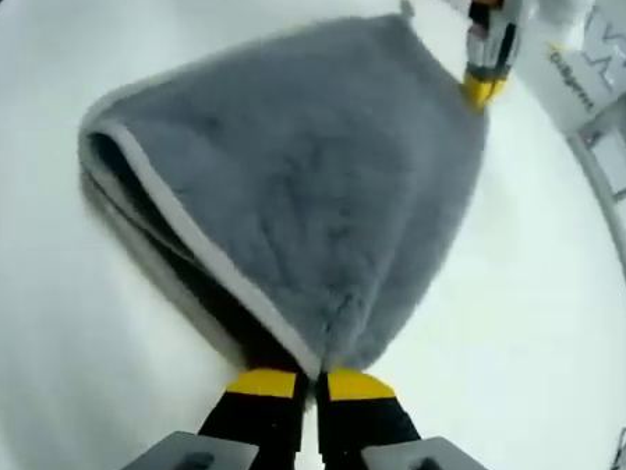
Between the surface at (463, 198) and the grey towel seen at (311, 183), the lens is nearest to the grey towel seen at (311, 183).
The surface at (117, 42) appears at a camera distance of 0.157 m.
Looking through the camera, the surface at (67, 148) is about 0.118 m away.
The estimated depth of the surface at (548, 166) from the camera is 0.396 m.
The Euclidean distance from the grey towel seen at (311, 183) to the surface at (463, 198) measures 0.130 m.
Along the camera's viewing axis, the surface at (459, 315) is 0.176 m out.
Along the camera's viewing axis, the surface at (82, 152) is 0.101 m out.
